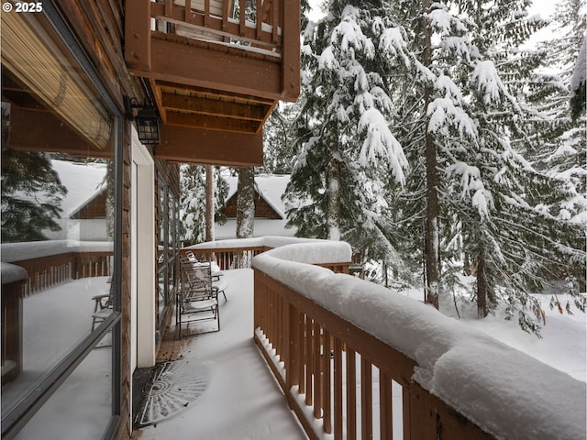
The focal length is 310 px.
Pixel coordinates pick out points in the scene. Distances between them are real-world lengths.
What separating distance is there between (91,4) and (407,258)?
388 inches

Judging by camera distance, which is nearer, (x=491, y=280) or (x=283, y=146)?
(x=491, y=280)

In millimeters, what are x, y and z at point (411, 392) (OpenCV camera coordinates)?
(417, 611, 1106)

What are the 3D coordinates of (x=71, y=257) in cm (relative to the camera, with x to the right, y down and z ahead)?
(-98, 16, 138)

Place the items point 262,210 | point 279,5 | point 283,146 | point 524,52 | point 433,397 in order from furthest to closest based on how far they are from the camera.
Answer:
point 262,210 > point 283,146 > point 524,52 > point 279,5 > point 433,397

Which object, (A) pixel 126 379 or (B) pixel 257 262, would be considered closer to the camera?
(A) pixel 126 379

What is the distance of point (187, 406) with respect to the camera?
8.79 ft

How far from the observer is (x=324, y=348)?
193 centimetres

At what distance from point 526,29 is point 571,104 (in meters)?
10.4

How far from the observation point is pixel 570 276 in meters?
9.22

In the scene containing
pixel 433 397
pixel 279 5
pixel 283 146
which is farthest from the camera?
pixel 283 146

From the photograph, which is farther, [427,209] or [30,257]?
[427,209]

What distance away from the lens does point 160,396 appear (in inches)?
115

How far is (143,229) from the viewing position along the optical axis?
3.71 metres

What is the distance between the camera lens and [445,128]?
796cm

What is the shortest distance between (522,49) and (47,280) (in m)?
11.5

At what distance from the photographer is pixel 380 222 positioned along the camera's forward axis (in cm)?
948

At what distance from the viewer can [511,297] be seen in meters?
8.95

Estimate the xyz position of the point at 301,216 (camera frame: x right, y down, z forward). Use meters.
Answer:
(0.25, -0.10, 10.14)

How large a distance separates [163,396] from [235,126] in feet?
9.58

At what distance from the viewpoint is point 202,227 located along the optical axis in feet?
45.8

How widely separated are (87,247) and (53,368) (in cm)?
59

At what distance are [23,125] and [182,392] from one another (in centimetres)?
273
